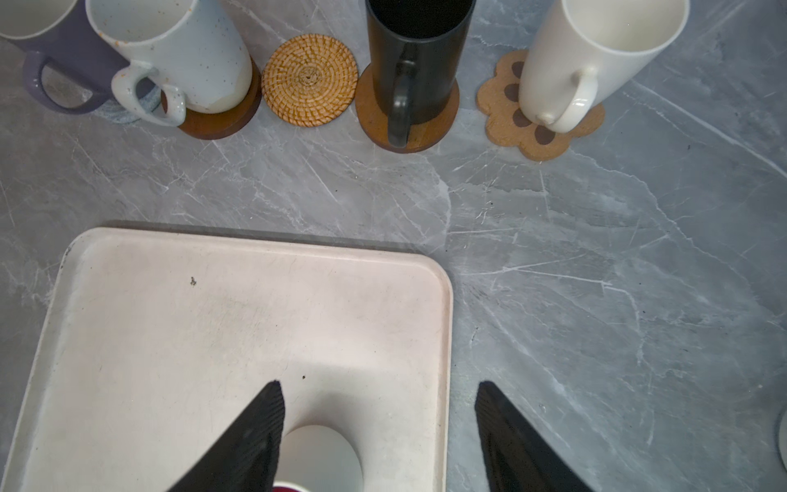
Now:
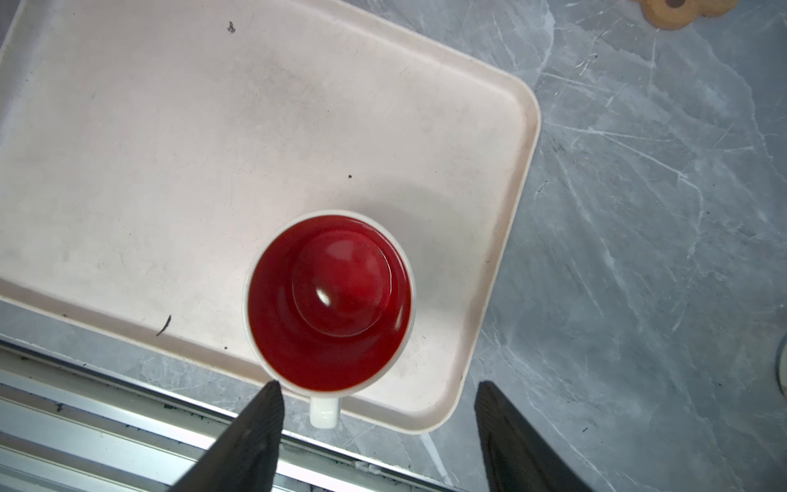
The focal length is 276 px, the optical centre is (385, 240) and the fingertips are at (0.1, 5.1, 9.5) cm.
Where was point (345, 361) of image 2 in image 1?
out of view
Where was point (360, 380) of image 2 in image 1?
out of view
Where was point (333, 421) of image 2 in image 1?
out of view
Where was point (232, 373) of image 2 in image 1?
out of view
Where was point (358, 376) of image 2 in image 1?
out of view
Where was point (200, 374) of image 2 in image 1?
out of view
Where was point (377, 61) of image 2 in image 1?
[307, 271]
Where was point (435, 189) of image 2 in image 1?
[378, 367]
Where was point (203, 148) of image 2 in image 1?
[184, 386]
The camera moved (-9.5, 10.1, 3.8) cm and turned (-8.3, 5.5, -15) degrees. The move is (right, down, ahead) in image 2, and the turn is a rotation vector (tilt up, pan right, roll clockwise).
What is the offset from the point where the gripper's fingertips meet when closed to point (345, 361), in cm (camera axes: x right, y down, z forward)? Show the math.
In image 1: out of view, so can't triangulate
Estimated depth: about 16.9 cm
Right of the camera: about -2.4 cm
Down from the camera: about 6.9 cm
Offset = (right, down, depth) - fingertips = (-2.4, 6.9, 16.9) - (0.1, 5.1, 9.5) = (-2.5, 1.8, 7.4) cm
Between the fingers? no
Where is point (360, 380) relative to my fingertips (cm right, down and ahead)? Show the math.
In image 1: out of view, so can't triangulate
Estimated depth: about 13.9 cm
Right of the camera: about -1.2 cm
Down from the camera: about 6.6 cm
Offset = (right, down, depth) - fingertips = (-1.2, 6.6, 13.9) - (0.1, 5.1, 9.5) = (-1.3, 1.5, 4.4) cm
Between the fingers? no
